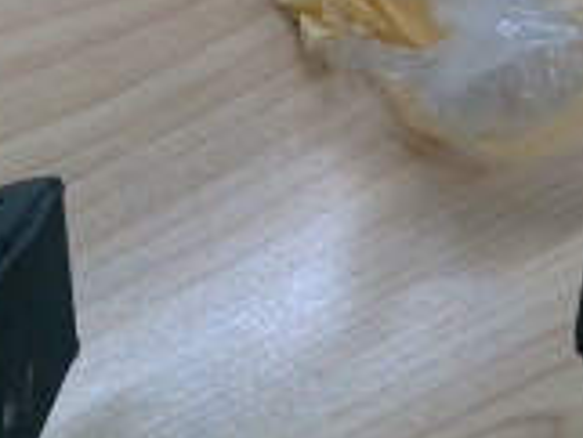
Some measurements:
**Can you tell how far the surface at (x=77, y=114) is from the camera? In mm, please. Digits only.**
158

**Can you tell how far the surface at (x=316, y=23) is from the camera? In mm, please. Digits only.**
171

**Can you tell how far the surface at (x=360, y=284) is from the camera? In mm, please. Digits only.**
147

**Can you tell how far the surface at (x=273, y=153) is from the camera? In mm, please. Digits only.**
159

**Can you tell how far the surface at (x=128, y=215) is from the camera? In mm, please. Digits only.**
148

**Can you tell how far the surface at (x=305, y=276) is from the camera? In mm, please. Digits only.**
146

